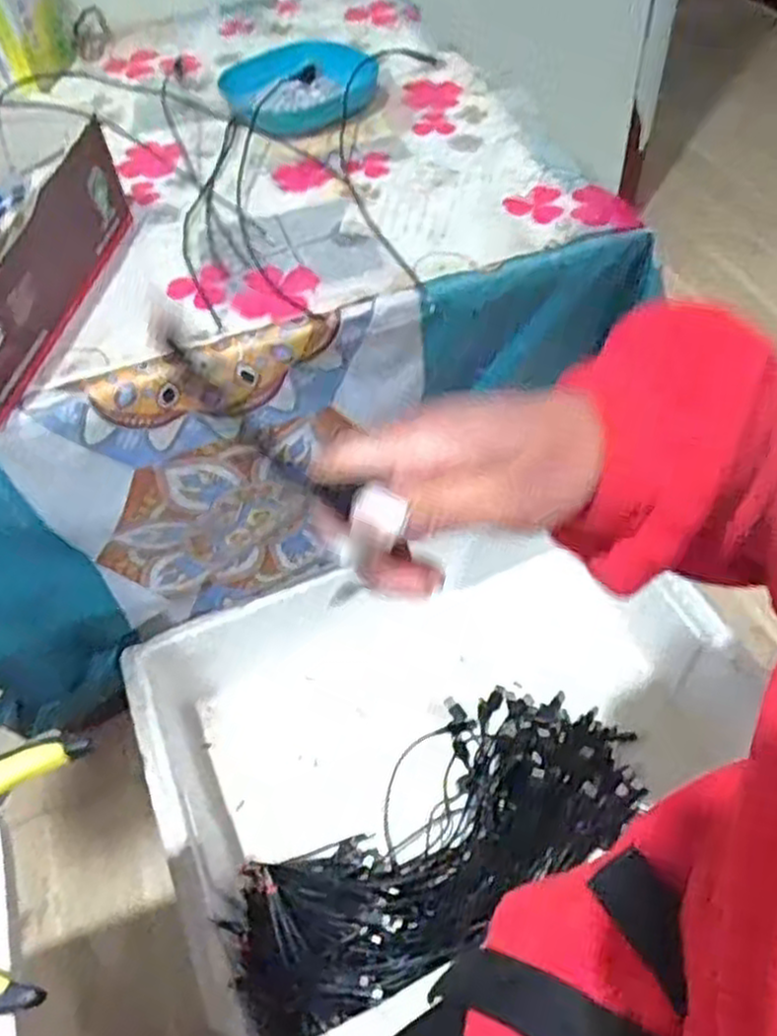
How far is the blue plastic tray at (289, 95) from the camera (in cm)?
73.3
